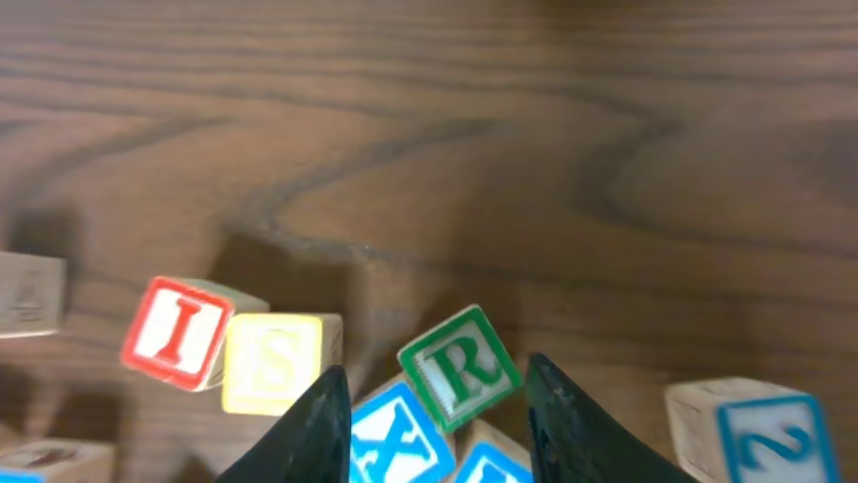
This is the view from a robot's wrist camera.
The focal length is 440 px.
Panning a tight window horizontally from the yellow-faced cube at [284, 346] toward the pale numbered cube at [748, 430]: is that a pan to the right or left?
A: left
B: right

B

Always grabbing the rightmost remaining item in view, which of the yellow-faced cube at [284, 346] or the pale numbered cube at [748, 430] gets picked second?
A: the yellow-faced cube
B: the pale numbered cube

A

